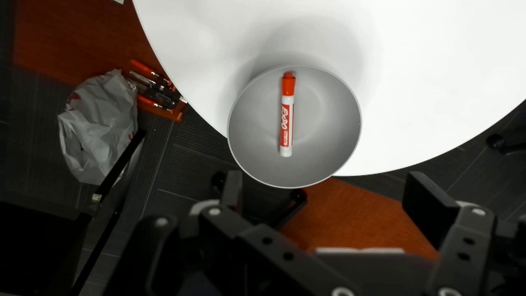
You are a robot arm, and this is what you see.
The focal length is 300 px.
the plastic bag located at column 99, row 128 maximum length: 34.2 cm
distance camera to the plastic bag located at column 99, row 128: 92.7 cm
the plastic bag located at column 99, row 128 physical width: 23.4 cm
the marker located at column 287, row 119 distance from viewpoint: 41.2 cm
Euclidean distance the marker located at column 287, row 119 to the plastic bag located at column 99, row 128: 74.7 cm
